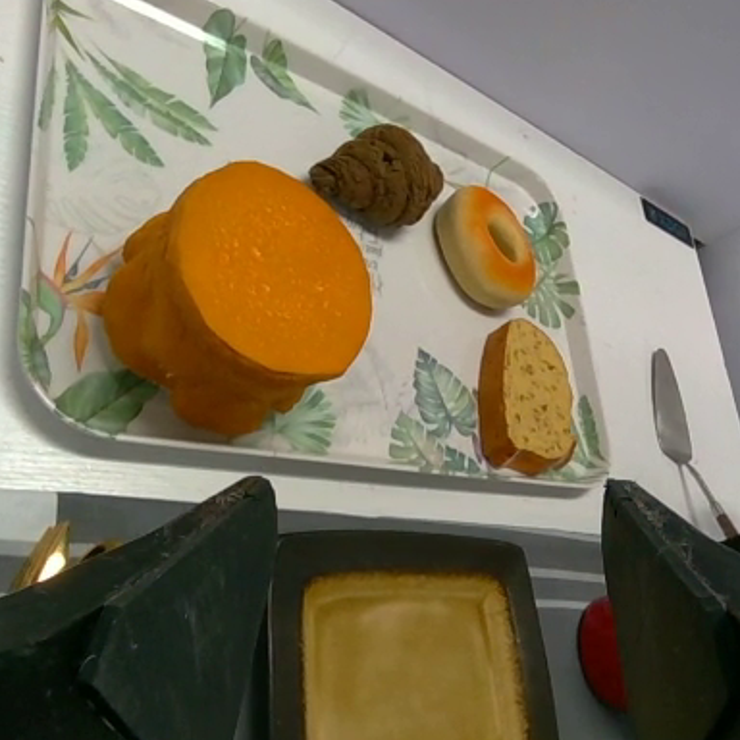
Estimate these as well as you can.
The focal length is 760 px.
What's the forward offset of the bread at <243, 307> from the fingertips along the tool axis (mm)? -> Close to 165 millimeters.
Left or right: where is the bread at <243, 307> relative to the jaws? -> I'd say left.
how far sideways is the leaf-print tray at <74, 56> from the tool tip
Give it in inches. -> It comes to 8.4 inches to the left.
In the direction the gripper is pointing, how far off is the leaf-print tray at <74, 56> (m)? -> 0.334 meters ahead.
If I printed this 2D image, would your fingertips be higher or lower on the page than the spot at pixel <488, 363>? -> The fingertips are lower in the 2D image.
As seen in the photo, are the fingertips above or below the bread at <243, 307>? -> The fingertips appear below the bread at <243, 307> in the photo.
